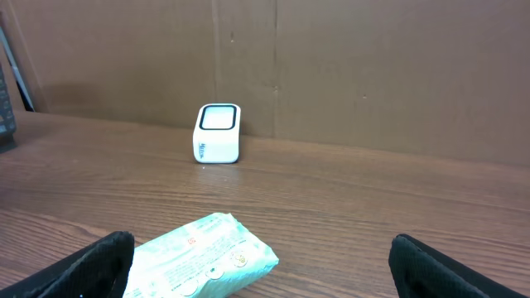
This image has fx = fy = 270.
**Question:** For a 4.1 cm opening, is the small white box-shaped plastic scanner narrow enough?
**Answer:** no

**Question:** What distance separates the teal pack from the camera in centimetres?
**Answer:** approx. 18.7 cm

